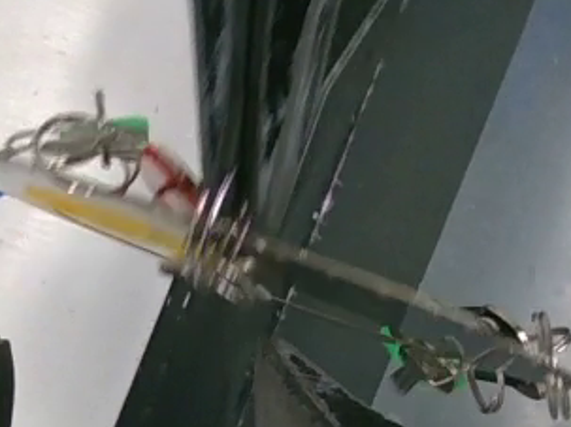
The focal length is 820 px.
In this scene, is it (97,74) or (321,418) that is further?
(97,74)

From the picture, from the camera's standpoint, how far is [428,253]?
471 millimetres

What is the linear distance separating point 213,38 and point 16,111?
1.044ft

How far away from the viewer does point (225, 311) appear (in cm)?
44.3

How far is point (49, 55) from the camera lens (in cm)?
42.4

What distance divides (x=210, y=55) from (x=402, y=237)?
1.135 ft

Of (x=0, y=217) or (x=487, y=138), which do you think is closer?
(x=0, y=217)

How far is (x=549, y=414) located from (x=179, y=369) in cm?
21.1

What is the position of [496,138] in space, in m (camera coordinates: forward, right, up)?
(0.482, 0.113, 0.041)

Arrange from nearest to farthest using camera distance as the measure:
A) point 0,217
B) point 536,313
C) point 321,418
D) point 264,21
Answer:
point 321,418 → point 264,21 → point 0,217 → point 536,313

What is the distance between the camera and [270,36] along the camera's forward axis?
130 millimetres

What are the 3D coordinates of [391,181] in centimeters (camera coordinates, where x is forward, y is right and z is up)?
(46.7, 5.5, 1.7)

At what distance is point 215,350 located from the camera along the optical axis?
442mm

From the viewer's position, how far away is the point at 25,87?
1.380 ft

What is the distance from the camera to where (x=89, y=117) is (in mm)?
423

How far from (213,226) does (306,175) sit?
31.0 cm

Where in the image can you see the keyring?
[328,284]

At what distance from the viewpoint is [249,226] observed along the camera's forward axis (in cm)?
14.8
